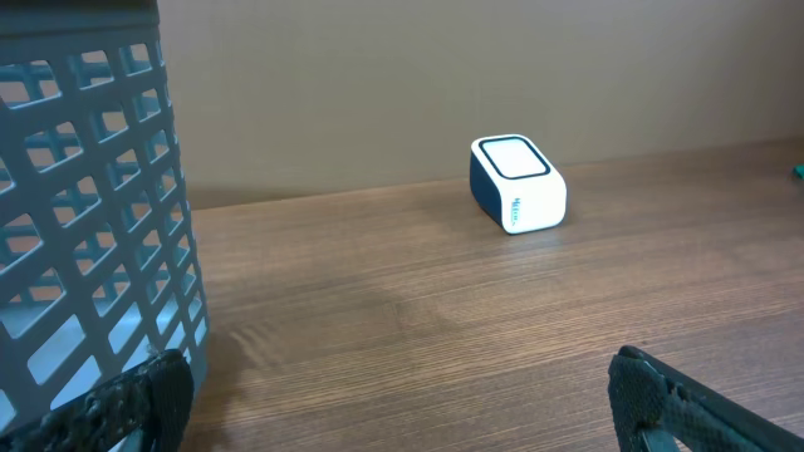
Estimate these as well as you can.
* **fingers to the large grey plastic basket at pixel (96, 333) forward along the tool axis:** 2.5 inches
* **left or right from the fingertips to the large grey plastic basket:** Left
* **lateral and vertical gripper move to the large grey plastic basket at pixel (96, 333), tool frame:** 5.2 inches left; 1.8 inches down
